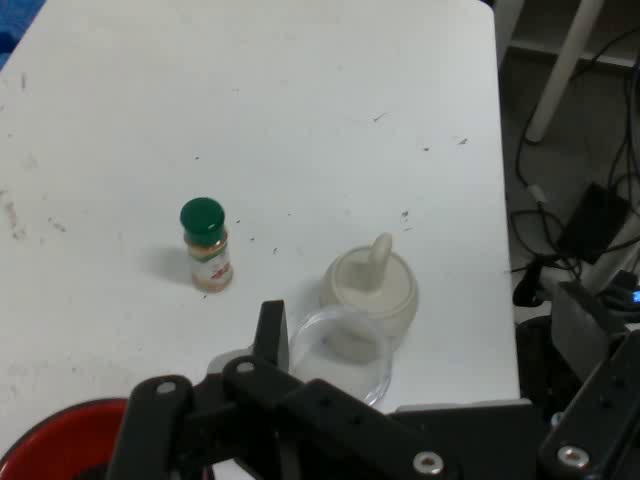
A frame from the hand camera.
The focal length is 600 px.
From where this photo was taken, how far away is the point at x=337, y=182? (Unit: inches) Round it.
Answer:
26 inches
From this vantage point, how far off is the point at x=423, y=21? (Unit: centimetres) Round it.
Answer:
81 centimetres
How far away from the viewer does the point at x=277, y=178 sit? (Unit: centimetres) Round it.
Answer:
65 centimetres
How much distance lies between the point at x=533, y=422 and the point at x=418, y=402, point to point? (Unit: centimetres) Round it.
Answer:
42 centimetres
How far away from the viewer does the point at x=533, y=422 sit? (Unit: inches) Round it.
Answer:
4 inches
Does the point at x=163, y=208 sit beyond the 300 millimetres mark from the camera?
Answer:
yes
